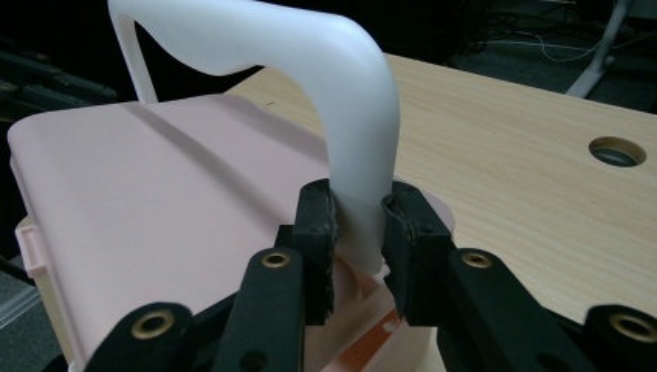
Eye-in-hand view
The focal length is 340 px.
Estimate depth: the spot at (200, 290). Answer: 10 cm.
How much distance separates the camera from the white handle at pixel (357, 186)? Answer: 9 cm.
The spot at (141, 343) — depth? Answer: 5 cm.
